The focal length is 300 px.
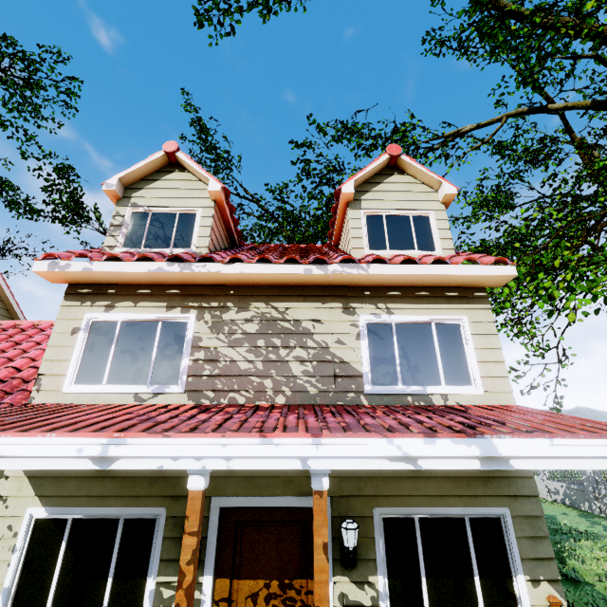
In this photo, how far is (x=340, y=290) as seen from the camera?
580cm

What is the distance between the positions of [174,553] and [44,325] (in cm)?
831

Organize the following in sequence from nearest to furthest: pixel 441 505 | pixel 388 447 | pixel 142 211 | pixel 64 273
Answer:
pixel 388 447, pixel 441 505, pixel 64 273, pixel 142 211

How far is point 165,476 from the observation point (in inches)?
180

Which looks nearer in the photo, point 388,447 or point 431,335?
point 388,447

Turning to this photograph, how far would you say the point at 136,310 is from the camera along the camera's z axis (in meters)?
5.59

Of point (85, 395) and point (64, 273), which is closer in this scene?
point (85, 395)

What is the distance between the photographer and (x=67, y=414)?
3.94m

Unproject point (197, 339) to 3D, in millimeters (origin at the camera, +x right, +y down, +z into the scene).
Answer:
(-1880, 632, 5395)

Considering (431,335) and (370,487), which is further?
(431,335)

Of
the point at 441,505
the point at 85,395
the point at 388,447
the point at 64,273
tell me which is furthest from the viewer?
the point at 64,273

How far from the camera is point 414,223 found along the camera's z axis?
650cm

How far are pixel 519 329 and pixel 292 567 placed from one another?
482 inches

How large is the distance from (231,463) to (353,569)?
2.82 metres

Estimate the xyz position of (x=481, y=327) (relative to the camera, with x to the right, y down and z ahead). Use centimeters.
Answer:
(325, 44, 555)

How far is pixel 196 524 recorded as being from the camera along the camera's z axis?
2818 mm

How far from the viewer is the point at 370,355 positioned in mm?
5383

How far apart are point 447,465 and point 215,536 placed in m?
3.41

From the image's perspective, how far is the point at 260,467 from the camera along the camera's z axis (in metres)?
2.90

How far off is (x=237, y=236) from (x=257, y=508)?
616 cm

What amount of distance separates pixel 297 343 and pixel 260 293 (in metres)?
1.21

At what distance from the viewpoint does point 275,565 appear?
13.9 feet

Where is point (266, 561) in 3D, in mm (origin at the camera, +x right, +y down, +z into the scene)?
(-512, 3609, 4254)
